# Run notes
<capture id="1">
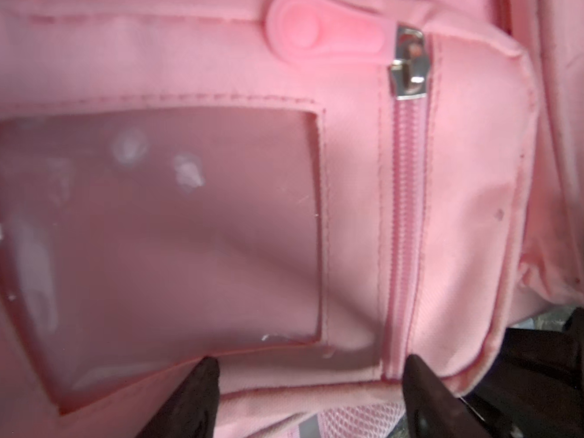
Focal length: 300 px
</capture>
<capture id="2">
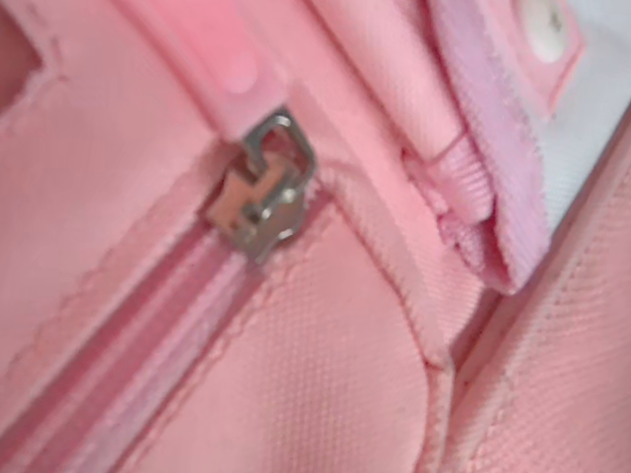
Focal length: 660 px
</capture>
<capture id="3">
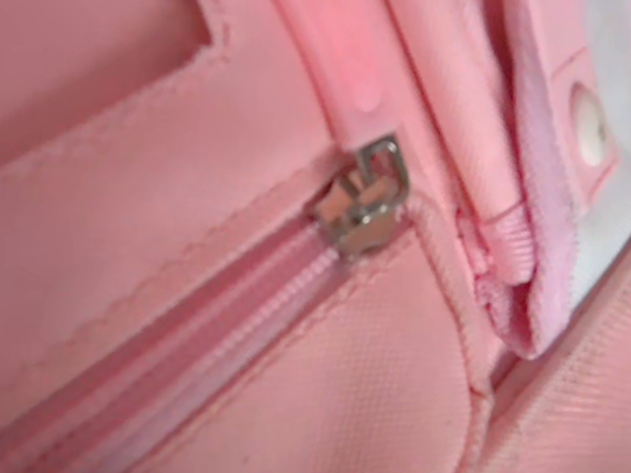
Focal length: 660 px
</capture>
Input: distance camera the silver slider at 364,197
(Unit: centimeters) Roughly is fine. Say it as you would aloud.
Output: Nine centimetres
